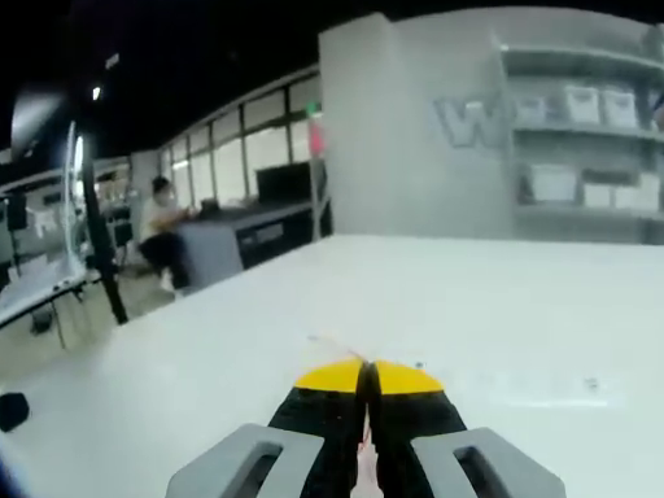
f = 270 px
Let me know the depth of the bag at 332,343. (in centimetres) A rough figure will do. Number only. 36
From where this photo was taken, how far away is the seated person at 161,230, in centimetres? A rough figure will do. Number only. 220
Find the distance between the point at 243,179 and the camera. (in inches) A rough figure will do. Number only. 160
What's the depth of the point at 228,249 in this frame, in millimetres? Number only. 1987
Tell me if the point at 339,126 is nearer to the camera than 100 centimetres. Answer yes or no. no
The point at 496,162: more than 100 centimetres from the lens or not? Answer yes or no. yes
